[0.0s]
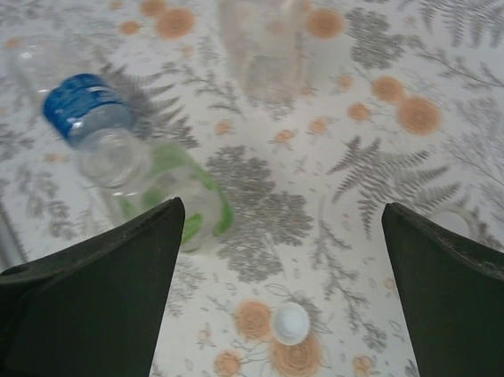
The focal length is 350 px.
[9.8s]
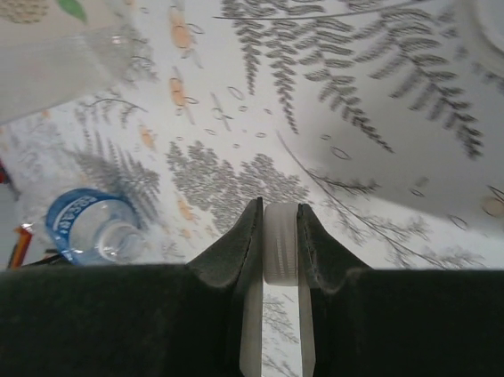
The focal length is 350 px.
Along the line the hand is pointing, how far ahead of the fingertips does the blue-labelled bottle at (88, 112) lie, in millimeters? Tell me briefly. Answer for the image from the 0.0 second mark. Approx. 147 mm.
